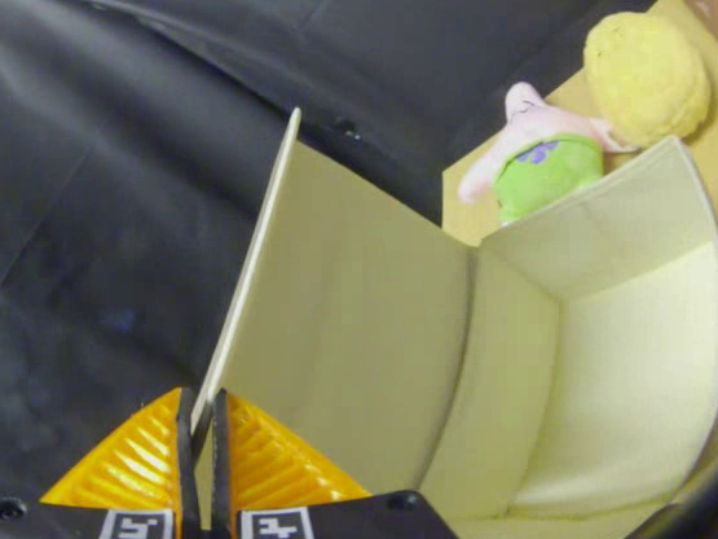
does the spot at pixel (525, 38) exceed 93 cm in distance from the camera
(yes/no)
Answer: No
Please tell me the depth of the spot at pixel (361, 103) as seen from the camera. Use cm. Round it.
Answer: It's roughly 77 cm from the lens.
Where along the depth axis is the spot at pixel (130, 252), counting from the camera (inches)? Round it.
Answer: About 24 in.
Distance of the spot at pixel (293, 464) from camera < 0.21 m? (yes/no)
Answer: Yes
